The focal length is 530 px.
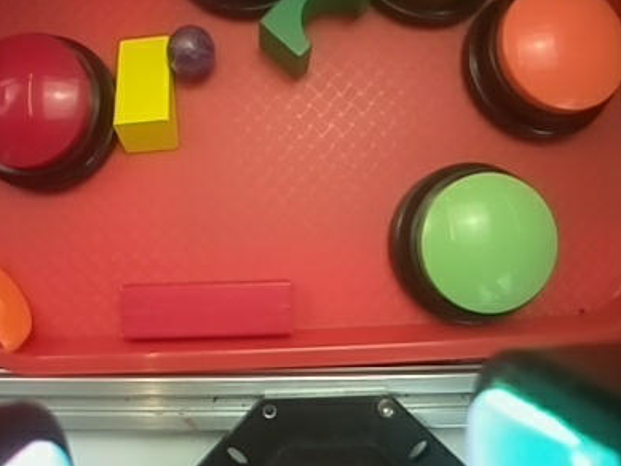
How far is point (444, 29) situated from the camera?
0.31m

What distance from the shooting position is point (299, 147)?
296 millimetres

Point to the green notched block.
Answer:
(315,7)

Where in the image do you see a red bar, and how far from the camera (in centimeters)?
(206, 310), 27.7 centimeters

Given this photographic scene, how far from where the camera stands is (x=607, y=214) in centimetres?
31.0

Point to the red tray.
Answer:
(320, 160)

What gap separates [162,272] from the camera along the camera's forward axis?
28.4cm

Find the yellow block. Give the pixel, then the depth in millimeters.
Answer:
(146,93), 273 millimeters

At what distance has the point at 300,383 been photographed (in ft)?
0.92

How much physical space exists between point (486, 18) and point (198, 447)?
0.920 ft

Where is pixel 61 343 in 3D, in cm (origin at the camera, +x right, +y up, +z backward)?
(-13.5, -6.0, -27.4)

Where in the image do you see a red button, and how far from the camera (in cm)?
[29,107], 26.1 cm

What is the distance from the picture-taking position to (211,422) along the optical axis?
0.911ft

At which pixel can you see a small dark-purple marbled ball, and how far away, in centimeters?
(190,51), 27.4 centimeters

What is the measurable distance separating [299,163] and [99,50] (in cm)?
13.1

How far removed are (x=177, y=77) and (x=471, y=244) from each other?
183mm

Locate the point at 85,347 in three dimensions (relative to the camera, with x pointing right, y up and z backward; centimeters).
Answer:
(-12.1, -6.1, -27.4)

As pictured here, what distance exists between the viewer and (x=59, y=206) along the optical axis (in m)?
0.28

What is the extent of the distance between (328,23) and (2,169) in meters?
0.20

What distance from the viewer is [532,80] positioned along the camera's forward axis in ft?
0.90
